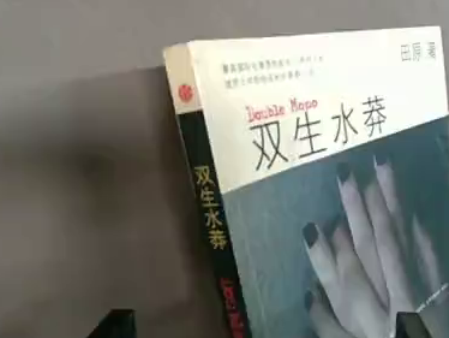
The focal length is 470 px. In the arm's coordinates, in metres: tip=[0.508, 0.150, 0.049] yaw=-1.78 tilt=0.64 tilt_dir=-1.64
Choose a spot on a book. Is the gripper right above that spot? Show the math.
Book: pixel (316, 135)
Where the gripper would land: (255, 313)
Gap right in the image ≈ 0.036 m
Gap up in the image ≈ 0.063 m
Image right, in the arm's axes = (cos(yaw), sin(yaw)) = (cos(-1.78), sin(-1.78)) = (-0.208, -0.978)
Image up, in the arm's axes = (-sin(yaw), cos(yaw)) = (0.978, -0.208)
Move = gap right × image right + gap up × image up = 0.036 × (-0.208, -0.978) + 0.063 × (0.978, -0.208) = (0.054, -0.048) m
Target = tip + move = (0.508, 0.150) + (0.054, -0.048) = (0.562, 0.102) m
Length of the move = √(0.054² + (-0.048)²) = 0.072 m
Lined up (within 0.02 m)? 0.072 ≥ 0.02, so no
